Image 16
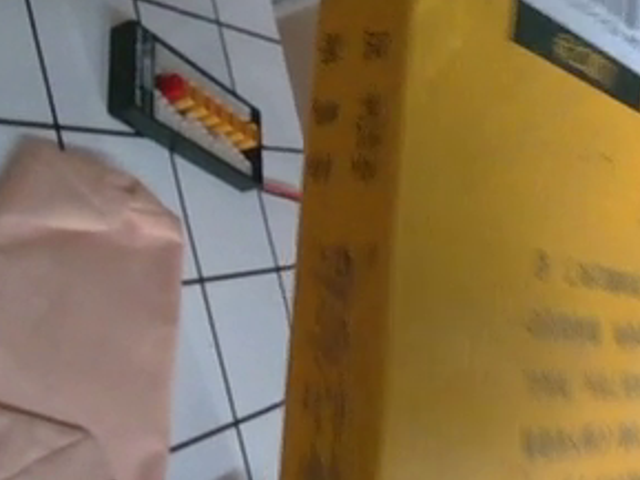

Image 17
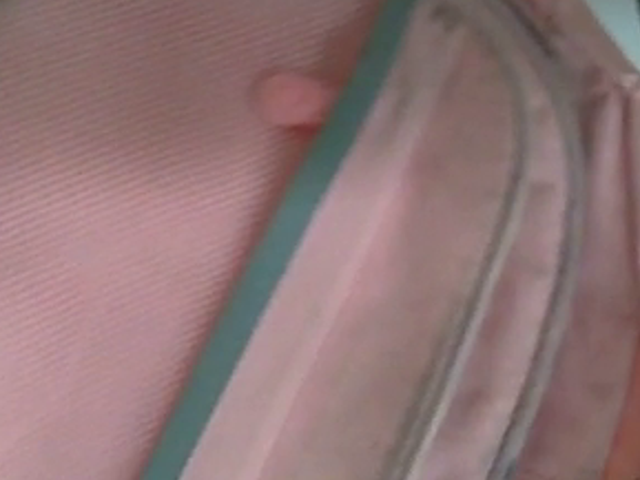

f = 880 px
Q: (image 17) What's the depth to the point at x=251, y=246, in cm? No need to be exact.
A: Maybe 23 centimetres.
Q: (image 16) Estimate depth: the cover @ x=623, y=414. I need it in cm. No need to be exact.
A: The depth is 12 centimetres.
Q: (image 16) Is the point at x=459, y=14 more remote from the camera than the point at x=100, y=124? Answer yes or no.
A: no
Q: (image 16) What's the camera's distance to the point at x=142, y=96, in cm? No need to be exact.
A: 58 centimetres, roughly.
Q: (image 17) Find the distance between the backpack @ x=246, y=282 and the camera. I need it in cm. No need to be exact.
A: About 23 centimetres from the camera.
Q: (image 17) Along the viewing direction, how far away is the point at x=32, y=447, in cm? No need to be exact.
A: 22 centimetres or so.
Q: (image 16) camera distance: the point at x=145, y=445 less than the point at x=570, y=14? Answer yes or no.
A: no
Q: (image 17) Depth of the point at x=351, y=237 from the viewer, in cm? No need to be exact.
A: About 23 centimetres.
